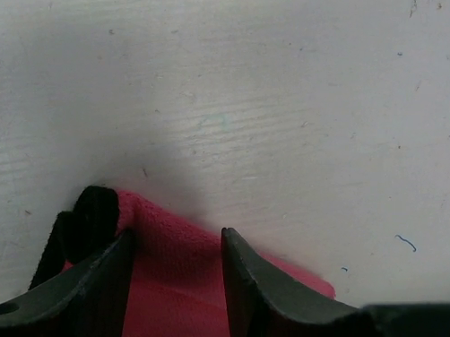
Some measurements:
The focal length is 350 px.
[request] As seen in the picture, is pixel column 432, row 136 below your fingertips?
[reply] no
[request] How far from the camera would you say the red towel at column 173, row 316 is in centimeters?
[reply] 18.0
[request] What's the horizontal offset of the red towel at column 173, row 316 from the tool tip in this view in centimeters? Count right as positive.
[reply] -0.4
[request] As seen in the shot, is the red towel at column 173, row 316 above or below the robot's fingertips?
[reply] below
